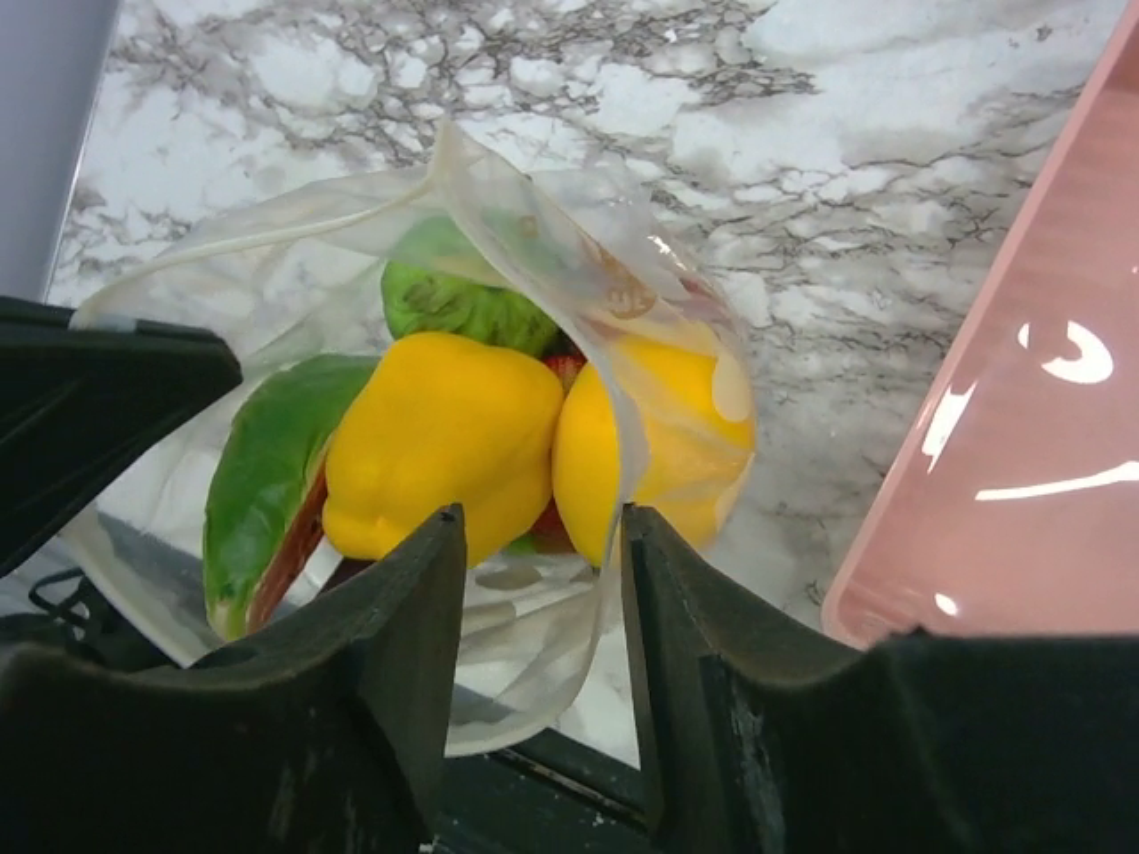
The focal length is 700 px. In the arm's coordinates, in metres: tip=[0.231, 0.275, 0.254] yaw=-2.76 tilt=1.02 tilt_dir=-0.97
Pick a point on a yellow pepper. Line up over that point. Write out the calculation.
Yellow pepper: at (452, 422)
Going straight down, the gripper lands at: (721, 515)
Error right in the image ≈ -0.047 m
Error up in the image ≈ 0.030 m
Image right, in the arm's axes = (cos(yaw), sin(yaw)) = (cos(-2.76), sin(-2.76)) = (-0.928, -0.372)
Image up, in the arm's axes = (-sin(yaw), cos(yaw)) = (0.372, -0.928)
Move = error right × image right + error up × image up = -0.047 × (-0.928, -0.372) + 0.030 × (0.372, -0.928) = (0.055, -0.010) m
New position = tip + move = (0.231, 0.275) + (0.055, -0.010) = (0.286, 0.265) m
Length of the move = √(0.055² + (-0.010)²) = 0.056 m
Lined up before the move (within 0.02 m)? 0.056 ≥ 0.02, so no
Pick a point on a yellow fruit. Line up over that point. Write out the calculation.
Yellow fruit: at (702, 452)
Going straight down, the gripper lands at: (721, 515)
Error right in the image ≈ 0.017 m (measured parallel to the ground, though from here the point appears left of the landing spot)
Error up in the image ≈ 0.021 m
Image right, in the arm's axes = (cos(yaw), sin(yaw)) = (cos(-2.76), sin(-2.76)) = (-0.928, -0.372)
Image up, in the arm's axes = (-sin(yaw), cos(yaw)) = (0.372, -0.928)
Move = error right × image right + error up × image up = 0.017 × (-0.928, -0.372) + 0.021 × (0.372, -0.928) = (-0.008, -0.026) m
New position = tip + move = (0.231, 0.275) + (-0.008, -0.026) = (0.223, 0.249) m
Length of the move = √((-0.008)² + (-0.026)²) = 0.027 m
Lined up before the move (within 0.02 m)? 0.027 ≥ 0.02, so no
